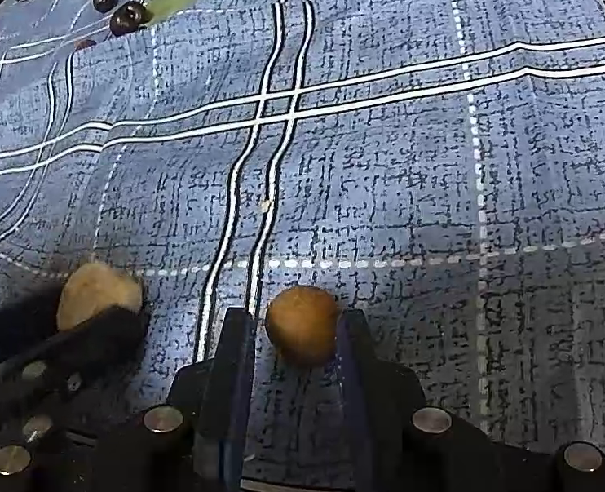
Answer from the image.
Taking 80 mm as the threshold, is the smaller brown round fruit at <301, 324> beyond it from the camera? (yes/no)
yes
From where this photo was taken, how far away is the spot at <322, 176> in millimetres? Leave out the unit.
175
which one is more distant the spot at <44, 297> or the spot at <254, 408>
spot at <44, 297>
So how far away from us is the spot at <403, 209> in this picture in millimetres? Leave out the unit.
156
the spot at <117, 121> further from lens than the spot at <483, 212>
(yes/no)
yes
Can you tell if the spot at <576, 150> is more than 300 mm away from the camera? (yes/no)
no
